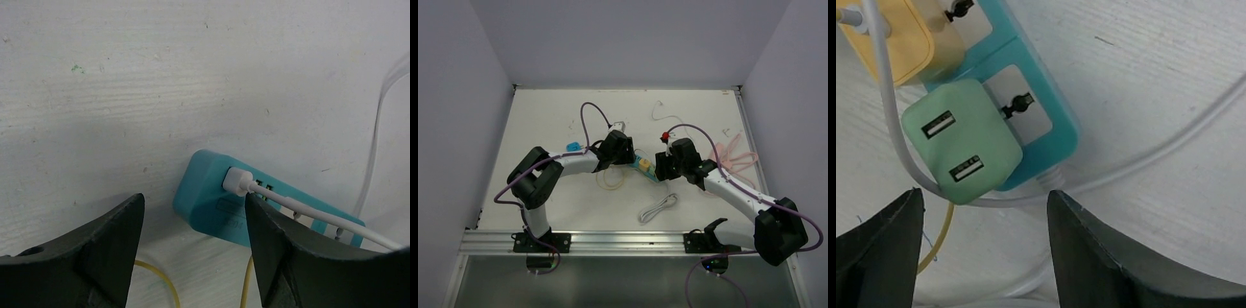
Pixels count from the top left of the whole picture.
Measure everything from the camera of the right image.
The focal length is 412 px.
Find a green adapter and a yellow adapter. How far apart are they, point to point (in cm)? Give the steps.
Green adapter: at (961, 143), depth ≈ 14.1 cm
Yellow adapter: at (896, 22), depth ≈ 14.2 cm
Offset across the image ≈ 4.8 cm
Depth offset = 14.2 - 14.1 = 0.1 cm
Total distance = sqrt(offset across the image^2 + depth offset^2) = sqrt(4.8^2 + 0.1^2) = 4.8 cm
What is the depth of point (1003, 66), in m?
0.177
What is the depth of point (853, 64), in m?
0.226
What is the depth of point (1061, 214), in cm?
12.1
